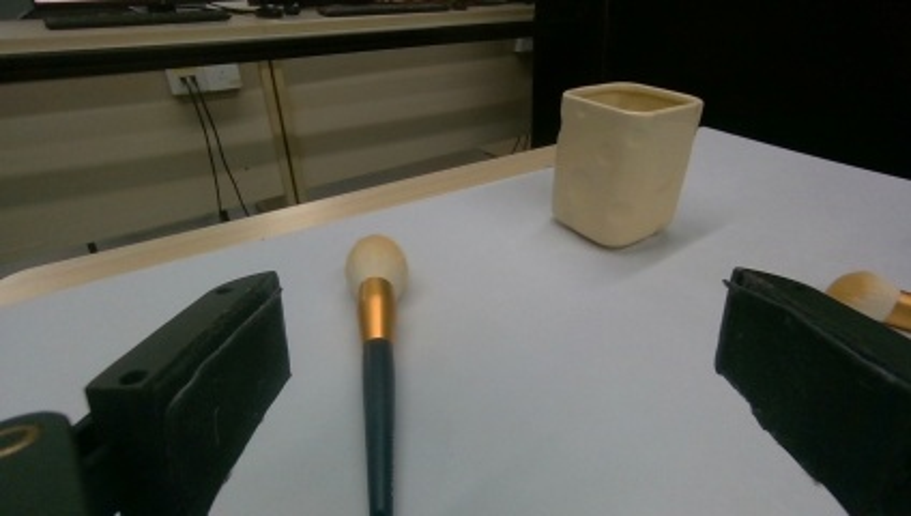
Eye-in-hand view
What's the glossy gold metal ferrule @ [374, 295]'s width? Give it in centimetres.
about 2.0 cm
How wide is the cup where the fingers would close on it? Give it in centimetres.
about 9.5 cm
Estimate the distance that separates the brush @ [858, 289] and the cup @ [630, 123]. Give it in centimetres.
about 17.5 cm
